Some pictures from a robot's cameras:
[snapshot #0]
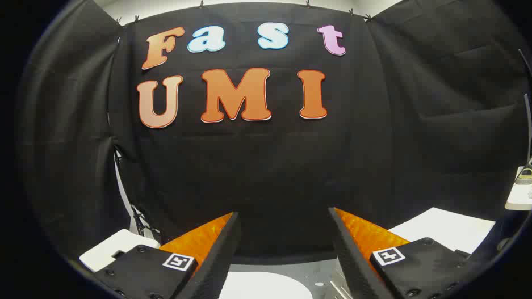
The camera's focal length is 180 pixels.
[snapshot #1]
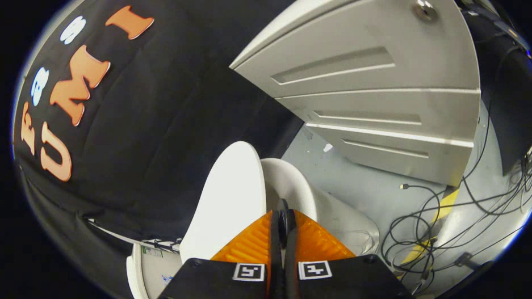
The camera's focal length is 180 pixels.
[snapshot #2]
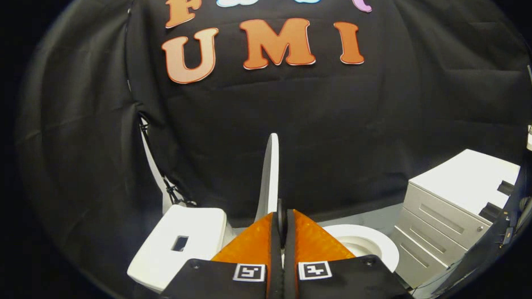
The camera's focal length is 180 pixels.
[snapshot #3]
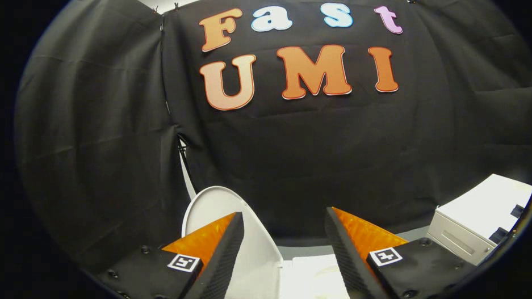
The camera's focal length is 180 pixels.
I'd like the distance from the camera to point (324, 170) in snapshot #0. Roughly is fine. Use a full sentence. The camera's distance to point (324, 170) in snapshot #0 comes out to 1130mm.
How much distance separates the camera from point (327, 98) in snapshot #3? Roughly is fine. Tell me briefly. The camera is separated from point (327, 98) in snapshot #3 by 981mm.
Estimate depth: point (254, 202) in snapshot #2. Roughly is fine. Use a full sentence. Point (254, 202) in snapshot #2 has a depth from the camera of 1401mm.
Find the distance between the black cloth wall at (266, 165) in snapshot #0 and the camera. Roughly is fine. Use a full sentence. The black cloth wall at (266, 165) in snapshot #0 has a depth from the camera of 1113mm.
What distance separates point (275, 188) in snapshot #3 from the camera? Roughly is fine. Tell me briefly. The depth of point (275, 188) in snapshot #3 is 1257mm.
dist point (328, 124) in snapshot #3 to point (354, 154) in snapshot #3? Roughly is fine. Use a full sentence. The direct distance between point (328, 124) in snapshot #3 and point (354, 154) in snapshot #3 works out to 285mm.
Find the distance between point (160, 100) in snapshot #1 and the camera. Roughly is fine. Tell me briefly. Point (160, 100) in snapshot #1 lies at roughly 895mm from the camera.
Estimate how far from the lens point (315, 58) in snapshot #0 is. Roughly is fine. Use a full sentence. The camera sees point (315, 58) in snapshot #0 at a depth of 1017mm.
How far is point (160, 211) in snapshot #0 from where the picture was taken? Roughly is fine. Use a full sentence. The camera's distance to point (160, 211) in snapshot #0 comes out to 1232mm.
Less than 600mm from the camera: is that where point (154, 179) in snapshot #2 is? No
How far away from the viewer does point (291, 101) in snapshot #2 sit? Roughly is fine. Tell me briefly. Point (291, 101) in snapshot #2 is at a depth of 1028mm.
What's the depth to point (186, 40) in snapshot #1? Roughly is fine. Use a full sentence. The distance between the lens and point (186, 40) in snapshot #1 is 810mm.
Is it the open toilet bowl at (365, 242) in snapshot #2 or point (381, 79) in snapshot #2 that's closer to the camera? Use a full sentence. Measured from the camera, the closer of the open toilet bowl at (365, 242) in snapshot #2 and point (381, 79) in snapshot #2 is the open toilet bowl at (365, 242) in snapshot #2.
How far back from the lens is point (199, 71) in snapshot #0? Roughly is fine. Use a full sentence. The camera sees point (199, 71) in snapshot #0 at a depth of 982mm.
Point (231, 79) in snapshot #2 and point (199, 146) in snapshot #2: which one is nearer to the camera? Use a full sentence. For point (231, 79) in snapshot #2 versus point (199, 146) in snapshot #2, closer to the camera is point (231, 79) in snapshot #2.
